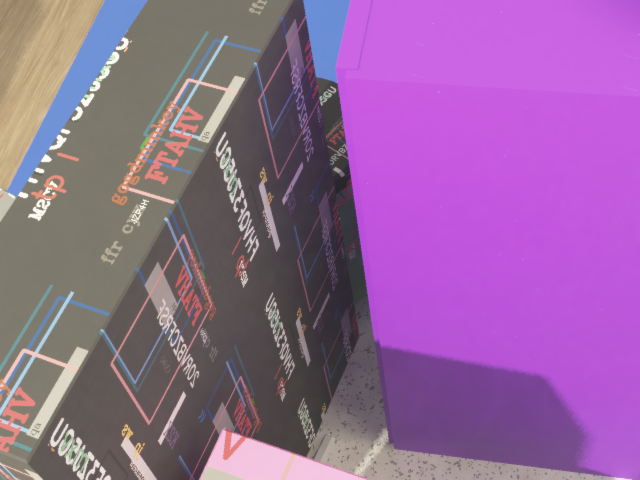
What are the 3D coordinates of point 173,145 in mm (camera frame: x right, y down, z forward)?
(-50, -32, 361)

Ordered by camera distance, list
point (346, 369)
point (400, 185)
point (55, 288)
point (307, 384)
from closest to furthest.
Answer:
1. point (55, 288)
2. point (400, 185)
3. point (307, 384)
4. point (346, 369)

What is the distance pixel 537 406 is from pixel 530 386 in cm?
2.3

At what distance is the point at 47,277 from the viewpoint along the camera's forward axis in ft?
1.108

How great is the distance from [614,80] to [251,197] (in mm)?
151

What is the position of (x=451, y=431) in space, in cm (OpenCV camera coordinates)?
(7.0, 10.2, 56.2)

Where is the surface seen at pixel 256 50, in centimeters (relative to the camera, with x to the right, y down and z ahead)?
(-2.3, -6.9, 38.1)

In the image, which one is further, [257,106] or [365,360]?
[365,360]

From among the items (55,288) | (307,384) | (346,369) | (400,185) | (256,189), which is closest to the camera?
(55,288)

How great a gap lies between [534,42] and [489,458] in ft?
1.034

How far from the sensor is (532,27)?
0.334m

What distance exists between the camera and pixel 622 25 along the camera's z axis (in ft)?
1.085

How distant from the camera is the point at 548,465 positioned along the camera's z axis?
579 millimetres

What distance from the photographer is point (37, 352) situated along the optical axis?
323 millimetres

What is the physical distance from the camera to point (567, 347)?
1.503 feet

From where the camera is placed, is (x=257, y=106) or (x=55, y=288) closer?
(x=55, y=288)

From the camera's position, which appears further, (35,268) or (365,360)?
(365,360)

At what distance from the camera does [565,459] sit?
56.7 cm

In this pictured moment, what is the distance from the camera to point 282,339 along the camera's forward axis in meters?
0.497

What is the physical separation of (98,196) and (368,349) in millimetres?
311

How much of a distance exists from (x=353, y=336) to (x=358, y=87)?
309mm

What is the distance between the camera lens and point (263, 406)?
1.637ft

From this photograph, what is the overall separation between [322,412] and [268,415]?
101 millimetres
